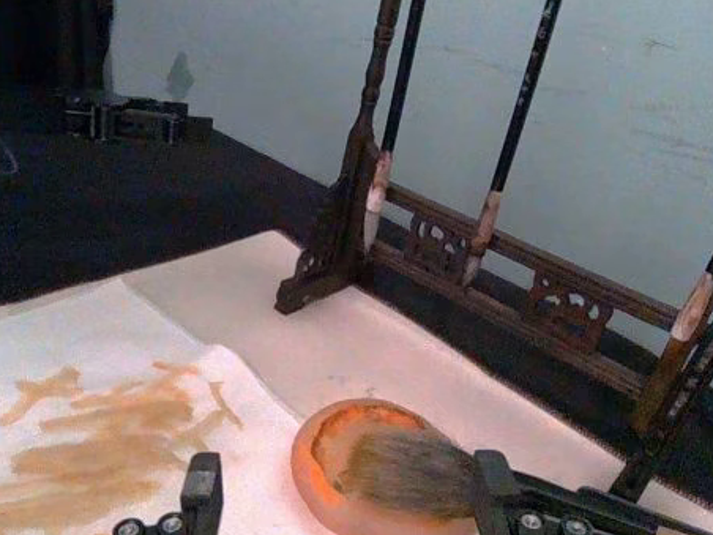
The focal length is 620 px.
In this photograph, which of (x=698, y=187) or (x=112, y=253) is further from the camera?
(x=112, y=253)

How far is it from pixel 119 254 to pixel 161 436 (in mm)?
218

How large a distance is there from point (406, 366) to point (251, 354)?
10.7cm

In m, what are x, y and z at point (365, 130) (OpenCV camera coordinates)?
(0.005, -0.095, 0.434)

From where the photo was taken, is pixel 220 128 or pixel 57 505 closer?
pixel 57 505

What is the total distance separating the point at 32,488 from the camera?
0.292 metres

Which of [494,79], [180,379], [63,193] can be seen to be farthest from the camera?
[63,193]

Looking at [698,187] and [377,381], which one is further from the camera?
[698,187]

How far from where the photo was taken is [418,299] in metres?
0.513

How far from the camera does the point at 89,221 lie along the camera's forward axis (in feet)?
1.790

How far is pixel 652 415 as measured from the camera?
344 mm

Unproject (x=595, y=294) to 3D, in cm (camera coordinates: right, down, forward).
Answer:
(13.6, 1.6, 36.2)

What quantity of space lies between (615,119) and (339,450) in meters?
0.331

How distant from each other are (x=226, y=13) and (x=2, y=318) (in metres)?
0.509

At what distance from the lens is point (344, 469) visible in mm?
320

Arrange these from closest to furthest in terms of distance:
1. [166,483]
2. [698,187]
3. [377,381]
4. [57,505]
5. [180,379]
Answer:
[57,505] → [166,483] → [180,379] → [377,381] → [698,187]

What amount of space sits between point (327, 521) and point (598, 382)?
24.3 centimetres

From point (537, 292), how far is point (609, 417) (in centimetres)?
10.7

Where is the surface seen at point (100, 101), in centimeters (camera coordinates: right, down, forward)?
(-16.3, -10.5, 38.6)

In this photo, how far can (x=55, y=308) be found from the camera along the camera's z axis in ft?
1.379

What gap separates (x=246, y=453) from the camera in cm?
33.7

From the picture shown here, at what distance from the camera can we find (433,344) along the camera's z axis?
46.2cm

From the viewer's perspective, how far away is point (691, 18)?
433 mm
